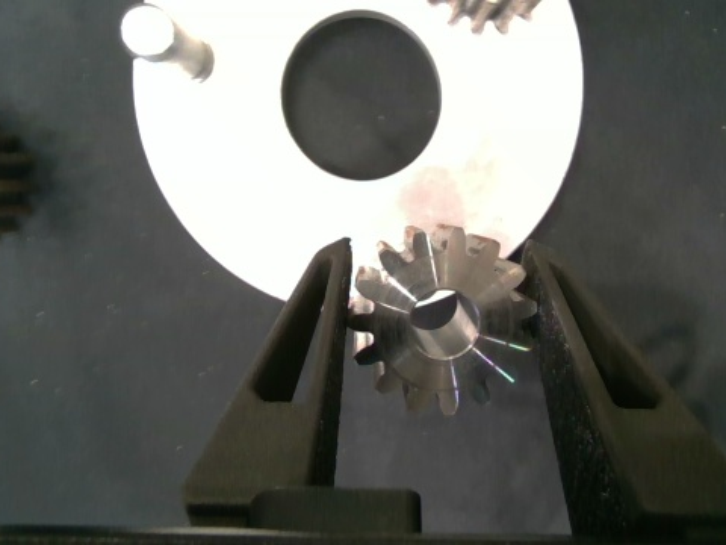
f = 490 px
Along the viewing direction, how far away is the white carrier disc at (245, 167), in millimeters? 154 millimeters
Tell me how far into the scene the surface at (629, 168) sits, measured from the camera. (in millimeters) 159 millimeters
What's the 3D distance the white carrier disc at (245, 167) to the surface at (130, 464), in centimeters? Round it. 12 centimeters
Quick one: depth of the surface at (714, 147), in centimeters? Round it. 16 centimeters
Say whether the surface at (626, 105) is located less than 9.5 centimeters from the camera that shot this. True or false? false
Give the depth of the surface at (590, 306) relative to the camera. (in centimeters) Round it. 9 centimeters
